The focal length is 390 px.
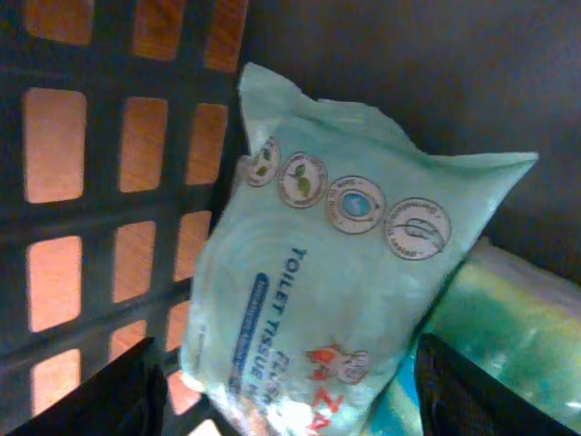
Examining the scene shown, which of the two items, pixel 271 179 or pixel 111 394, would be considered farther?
pixel 271 179

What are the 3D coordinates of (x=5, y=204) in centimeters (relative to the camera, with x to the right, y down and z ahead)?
(-6.3, -0.3, 8.6)

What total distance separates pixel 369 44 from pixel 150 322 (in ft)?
0.375

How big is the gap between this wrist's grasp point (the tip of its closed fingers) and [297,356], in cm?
0.9

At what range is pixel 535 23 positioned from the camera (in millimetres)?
93

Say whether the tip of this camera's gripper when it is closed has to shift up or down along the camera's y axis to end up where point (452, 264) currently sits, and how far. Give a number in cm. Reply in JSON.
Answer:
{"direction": "up", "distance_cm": 2.3}

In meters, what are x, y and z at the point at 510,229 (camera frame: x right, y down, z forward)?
(0.059, 0.003, 0.106)

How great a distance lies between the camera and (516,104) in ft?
0.324

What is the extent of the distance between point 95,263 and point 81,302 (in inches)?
0.47

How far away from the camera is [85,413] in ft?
0.208

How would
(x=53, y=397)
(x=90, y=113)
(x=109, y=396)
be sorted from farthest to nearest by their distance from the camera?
(x=53, y=397) > (x=90, y=113) > (x=109, y=396)

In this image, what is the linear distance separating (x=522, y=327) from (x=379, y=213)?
40mm

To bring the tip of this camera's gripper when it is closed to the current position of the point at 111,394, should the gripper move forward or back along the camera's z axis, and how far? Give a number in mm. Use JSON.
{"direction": "back", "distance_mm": 24}

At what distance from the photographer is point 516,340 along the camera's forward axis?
8.7cm

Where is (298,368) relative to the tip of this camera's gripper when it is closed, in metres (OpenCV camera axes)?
(0.003, 0.006, 0.009)

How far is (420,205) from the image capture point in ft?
0.290

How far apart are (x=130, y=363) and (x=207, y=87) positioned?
7.9cm

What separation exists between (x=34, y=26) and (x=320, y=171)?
2.68 inches

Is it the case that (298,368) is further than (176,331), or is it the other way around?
(176,331)

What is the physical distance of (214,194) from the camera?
0.137 metres

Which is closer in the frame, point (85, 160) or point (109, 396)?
point (109, 396)

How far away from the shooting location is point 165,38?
101mm

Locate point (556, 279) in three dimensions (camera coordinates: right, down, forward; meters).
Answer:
(0.066, 0.015, 0.096)

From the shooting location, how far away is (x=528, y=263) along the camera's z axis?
100mm

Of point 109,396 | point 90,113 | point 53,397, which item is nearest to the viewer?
point 109,396

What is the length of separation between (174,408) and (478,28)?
0.536 ft

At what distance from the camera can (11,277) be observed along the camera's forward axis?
93mm
